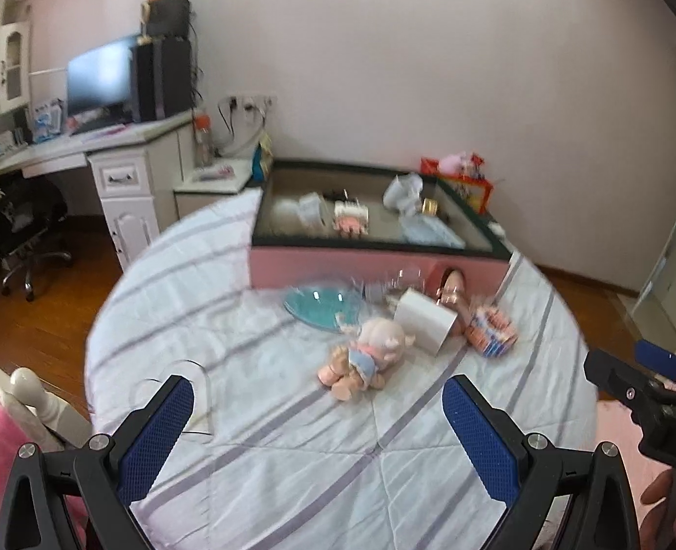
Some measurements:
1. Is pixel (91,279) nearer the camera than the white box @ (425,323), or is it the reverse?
white box @ (425,323)
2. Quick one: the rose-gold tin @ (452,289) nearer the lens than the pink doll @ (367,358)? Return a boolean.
false
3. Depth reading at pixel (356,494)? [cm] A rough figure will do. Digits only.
15
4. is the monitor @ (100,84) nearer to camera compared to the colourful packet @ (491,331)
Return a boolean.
false
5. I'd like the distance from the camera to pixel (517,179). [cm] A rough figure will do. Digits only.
142
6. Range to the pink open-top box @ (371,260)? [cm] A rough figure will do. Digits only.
28
